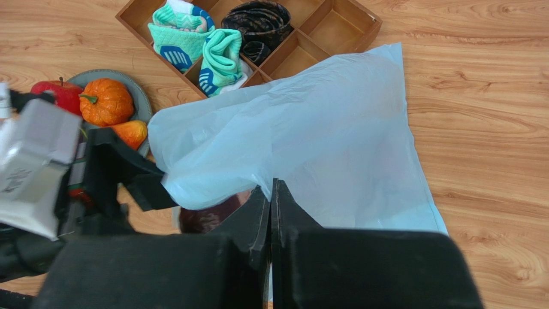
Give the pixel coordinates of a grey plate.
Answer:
[141, 103]

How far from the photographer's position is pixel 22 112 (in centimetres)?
13.6

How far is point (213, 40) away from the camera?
1.243 feet

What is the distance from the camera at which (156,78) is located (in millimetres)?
488

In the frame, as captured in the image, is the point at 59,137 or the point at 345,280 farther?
the point at 59,137

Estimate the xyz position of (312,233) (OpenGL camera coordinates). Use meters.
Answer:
(0.005, -0.010, -0.035)

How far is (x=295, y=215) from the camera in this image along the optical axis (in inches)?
3.75

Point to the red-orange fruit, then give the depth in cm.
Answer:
(130, 134), 42.5 cm

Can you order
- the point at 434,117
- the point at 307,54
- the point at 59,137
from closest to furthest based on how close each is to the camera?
the point at 59,137 → the point at 434,117 → the point at 307,54

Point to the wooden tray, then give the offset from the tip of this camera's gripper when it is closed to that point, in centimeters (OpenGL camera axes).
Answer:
(335, 28), offset (10.6, 22.1, -30.2)

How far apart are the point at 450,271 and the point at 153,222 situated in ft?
1.579

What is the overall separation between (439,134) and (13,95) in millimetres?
467

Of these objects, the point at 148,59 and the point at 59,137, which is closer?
the point at 59,137

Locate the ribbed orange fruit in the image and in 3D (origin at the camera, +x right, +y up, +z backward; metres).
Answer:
[106, 102], at (-0.256, 0.080, -0.428)

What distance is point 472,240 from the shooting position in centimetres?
38.2

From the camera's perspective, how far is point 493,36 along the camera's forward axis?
0.418m

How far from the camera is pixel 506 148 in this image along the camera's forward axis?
0.393 meters

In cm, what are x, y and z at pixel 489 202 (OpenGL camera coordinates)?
(30.8, -6.9, -38.6)

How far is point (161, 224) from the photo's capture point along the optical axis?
449mm

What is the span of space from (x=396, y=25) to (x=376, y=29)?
61mm

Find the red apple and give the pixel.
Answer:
[55, 94]

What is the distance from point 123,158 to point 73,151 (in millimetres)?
65
